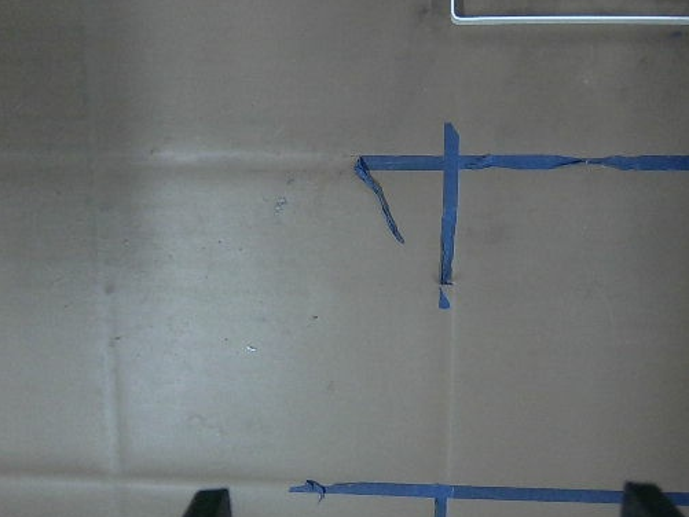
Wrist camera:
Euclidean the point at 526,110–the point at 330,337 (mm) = 208
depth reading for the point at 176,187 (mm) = 460
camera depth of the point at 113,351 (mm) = 482
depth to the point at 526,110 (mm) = 427
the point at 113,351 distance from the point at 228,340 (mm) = 88
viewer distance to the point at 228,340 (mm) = 472
